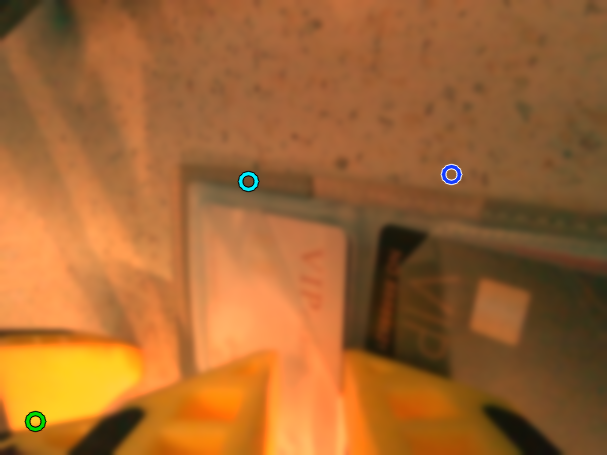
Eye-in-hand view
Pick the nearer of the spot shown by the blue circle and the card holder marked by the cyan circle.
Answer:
spot shown by the blue circle
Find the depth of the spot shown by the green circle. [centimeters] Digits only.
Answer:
15.4
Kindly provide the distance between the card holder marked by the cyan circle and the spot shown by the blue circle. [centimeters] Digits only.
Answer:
6.3
